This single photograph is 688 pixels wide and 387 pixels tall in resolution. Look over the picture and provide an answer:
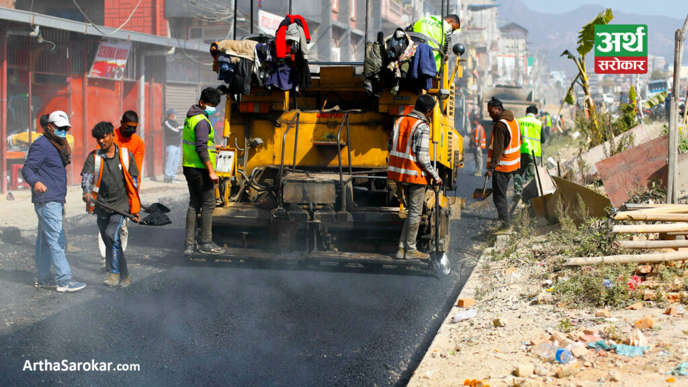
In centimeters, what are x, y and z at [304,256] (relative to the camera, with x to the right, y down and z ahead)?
(-39, 61, 633)

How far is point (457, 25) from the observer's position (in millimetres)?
7859

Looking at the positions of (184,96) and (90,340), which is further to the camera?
(184,96)

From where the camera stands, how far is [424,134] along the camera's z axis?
6168 mm

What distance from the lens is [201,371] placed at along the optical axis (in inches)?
158

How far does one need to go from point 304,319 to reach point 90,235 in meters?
5.00

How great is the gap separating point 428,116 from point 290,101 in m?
1.76

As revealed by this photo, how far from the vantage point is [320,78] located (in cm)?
790

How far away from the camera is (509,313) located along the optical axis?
5.00 meters

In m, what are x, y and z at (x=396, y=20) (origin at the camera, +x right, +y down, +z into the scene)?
(2.94, -9.77, 36.97)

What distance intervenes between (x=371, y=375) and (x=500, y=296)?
191 cm

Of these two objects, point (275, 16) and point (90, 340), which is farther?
point (275, 16)

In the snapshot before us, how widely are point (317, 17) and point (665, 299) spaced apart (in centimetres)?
2469

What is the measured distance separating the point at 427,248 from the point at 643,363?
3203 millimetres

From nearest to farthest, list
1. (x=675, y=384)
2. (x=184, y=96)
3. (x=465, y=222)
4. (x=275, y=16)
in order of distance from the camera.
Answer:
(x=675, y=384) < (x=465, y=222) < (x=184, y=96) < (x=275, y=16)

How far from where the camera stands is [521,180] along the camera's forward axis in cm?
962

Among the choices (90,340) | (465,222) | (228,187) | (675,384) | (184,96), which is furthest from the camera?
(184,96)

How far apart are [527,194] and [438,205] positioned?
393 centimetres

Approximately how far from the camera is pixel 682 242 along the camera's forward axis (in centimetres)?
502

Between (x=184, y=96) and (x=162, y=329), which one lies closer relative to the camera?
(x=162, y=329)

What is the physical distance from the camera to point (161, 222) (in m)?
6.47

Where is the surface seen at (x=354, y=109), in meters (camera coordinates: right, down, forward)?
(0.12, -0.96, 7.54)

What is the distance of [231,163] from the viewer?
6.86m
